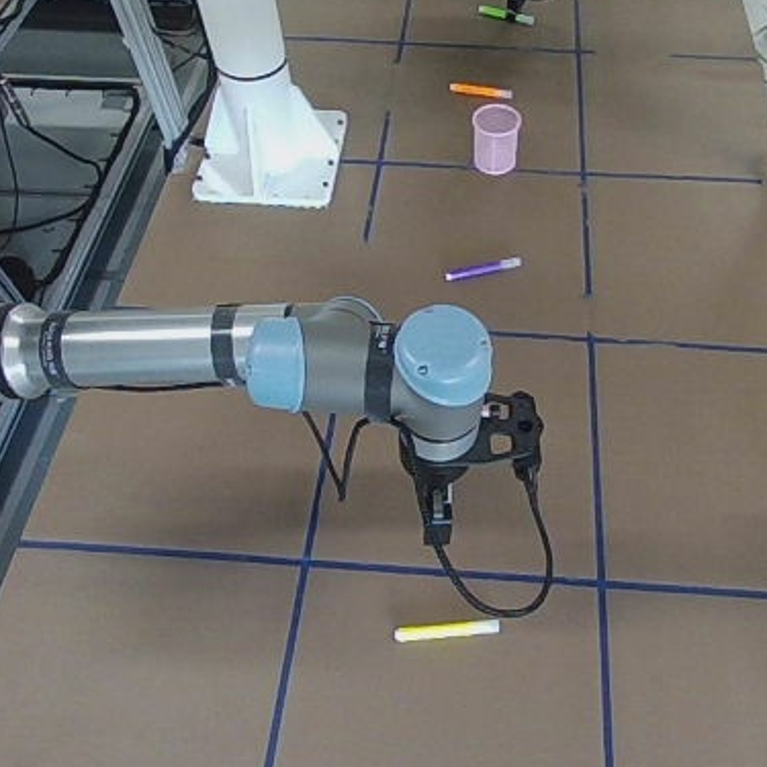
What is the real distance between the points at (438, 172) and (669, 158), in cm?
46.1
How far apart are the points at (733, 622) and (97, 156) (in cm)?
245.4
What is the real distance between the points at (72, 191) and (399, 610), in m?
2.07
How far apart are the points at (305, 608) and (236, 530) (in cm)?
15.3
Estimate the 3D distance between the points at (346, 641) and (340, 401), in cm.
49.7
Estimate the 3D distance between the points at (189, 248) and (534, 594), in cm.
84.6
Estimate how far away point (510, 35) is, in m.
1.73
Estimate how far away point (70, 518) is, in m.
1.06
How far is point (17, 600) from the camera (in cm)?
99.7
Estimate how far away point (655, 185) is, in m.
1.45
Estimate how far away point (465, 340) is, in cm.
57.8
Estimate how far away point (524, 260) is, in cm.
133.4
